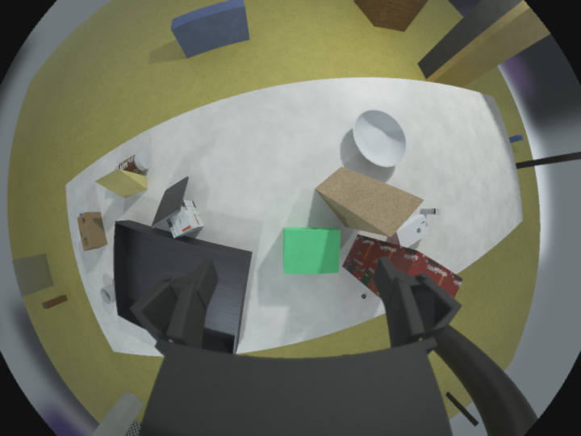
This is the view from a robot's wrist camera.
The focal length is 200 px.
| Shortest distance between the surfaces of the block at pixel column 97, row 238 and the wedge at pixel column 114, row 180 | 11 centimeters |
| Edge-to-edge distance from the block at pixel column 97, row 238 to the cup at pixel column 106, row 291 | 11 centimeters |
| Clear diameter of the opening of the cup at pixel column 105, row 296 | 5 centimeters |
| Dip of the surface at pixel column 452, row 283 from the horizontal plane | 0° |
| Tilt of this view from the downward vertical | 4° |
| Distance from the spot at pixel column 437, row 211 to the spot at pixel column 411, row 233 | 9 centimeters |
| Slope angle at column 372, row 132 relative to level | 0° |
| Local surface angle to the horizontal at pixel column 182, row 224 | 0° |
